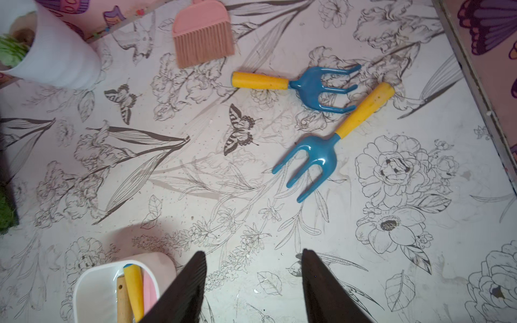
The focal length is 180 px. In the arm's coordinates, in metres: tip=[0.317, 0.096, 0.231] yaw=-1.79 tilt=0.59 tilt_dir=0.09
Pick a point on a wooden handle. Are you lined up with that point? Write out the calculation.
Wooden handle: at (383, 92)
Going straight down, the gripper lands at: (280, 203)
Gap right in the image ≈ 0.156 m
Gap up in the image ≈ 0.163 m
Image right, in the arm's axes = (cos(yaw), sin(yaw)) = (cos(-1.79), sin(-1.79)) = (-0.217, -0.976)
Image up, in the arm's axes = (-sin(yaw), cos(yaw)) = (0.976, -0.217)
Move = gap right × image right + gap up × image up = 0.156 × (-0.217, -0.976) + 0.163 × (0.976, -0.217) = (0.125, -0.188) m
Goal = tip + move = (0.317, 0.096) + (0.125, -0.188) = (0.442, -0.092) m
Length of the move = √(0.125² + (-0.188)²) = 0.226 m
Lined up (within 0.02 m)? 0.226 ≥ 0.02, so no
